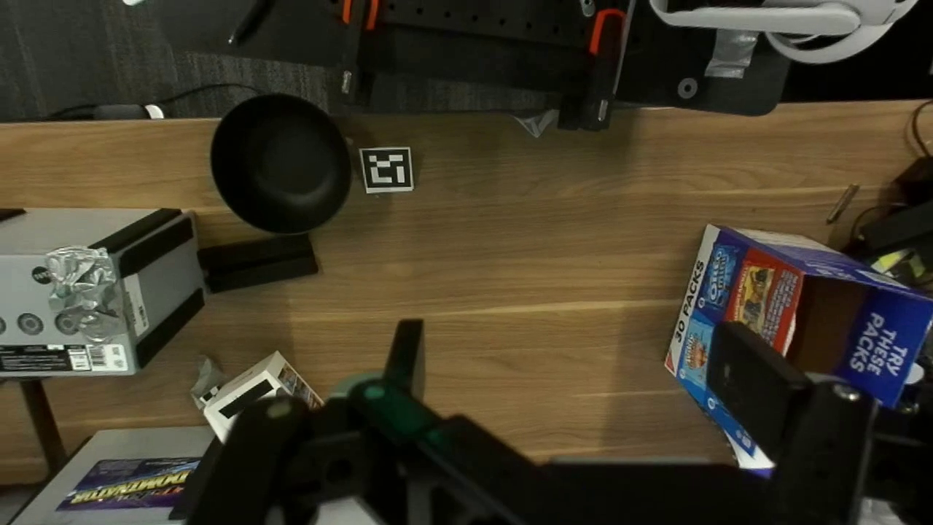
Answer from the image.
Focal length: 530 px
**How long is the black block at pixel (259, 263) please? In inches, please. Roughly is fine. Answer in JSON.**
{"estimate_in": 6}

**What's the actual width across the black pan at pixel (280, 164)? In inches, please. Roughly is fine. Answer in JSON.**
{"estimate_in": 7}

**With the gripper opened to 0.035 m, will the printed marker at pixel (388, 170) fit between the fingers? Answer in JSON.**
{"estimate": false}

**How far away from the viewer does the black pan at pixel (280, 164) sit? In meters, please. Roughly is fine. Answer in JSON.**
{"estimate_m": 0.72}

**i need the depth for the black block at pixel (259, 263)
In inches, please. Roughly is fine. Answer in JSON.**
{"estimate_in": 30}

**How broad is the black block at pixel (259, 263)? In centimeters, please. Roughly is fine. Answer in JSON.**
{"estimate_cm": 6}

